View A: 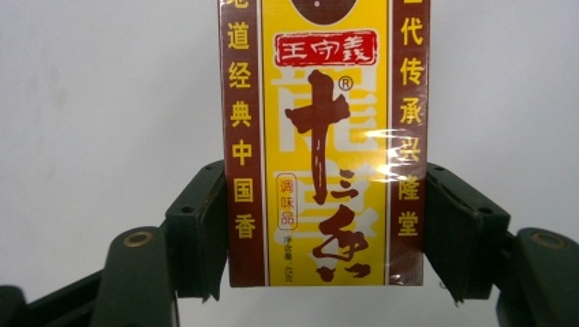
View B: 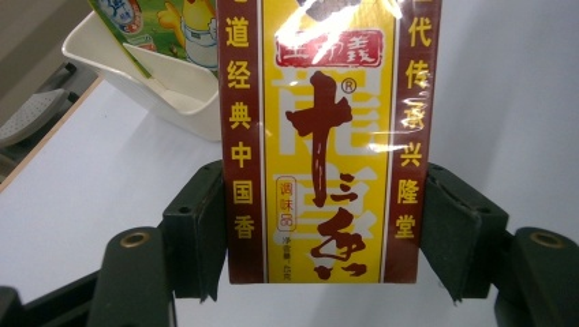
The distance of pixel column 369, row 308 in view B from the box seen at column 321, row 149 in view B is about 123 mm.
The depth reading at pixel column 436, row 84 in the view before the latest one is 170 mm.
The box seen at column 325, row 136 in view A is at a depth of 75 mm.
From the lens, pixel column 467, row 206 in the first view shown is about 65 mm away.
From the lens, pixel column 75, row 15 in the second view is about 1139 mm away.
